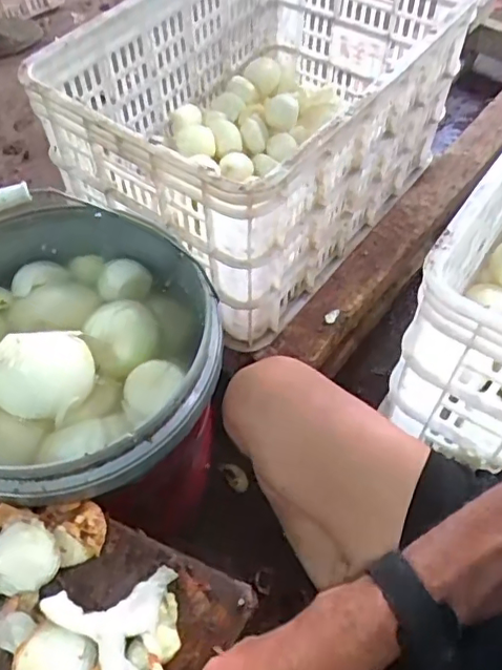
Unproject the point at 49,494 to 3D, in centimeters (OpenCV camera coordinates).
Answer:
(-16.6, 13.1, 48.2)

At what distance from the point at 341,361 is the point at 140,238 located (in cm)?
41.1

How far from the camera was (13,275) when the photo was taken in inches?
24.93

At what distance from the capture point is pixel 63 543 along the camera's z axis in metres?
0.474

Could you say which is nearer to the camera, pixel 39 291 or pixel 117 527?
pixel 117 527

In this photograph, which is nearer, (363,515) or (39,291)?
(363,515)

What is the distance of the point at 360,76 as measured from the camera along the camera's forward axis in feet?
2.956

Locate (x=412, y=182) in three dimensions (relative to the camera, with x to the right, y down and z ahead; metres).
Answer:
(0.256, -0.243, 0.928)

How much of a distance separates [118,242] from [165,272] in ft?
0.195

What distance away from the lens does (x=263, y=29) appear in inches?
35.33

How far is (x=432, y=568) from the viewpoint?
1.159 ft

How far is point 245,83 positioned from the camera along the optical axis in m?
0.906

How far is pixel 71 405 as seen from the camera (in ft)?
1.825

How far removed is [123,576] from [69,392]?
167 millimetres

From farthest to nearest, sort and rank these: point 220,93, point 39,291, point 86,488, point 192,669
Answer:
point 220,93, point 39,291, point 86,488, point 192,669

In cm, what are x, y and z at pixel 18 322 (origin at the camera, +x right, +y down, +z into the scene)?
(-24.3, -1.3, 60.4)

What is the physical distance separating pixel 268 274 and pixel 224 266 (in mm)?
59

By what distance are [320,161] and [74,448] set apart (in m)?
0.378

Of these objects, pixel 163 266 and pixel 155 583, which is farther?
pixel 163 266

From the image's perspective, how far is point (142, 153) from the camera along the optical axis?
0.566m

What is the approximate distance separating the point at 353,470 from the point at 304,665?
0.173 metres

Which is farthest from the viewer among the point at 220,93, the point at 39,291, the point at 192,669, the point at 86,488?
the point at 220,93

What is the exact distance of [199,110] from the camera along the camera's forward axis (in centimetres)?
86.8
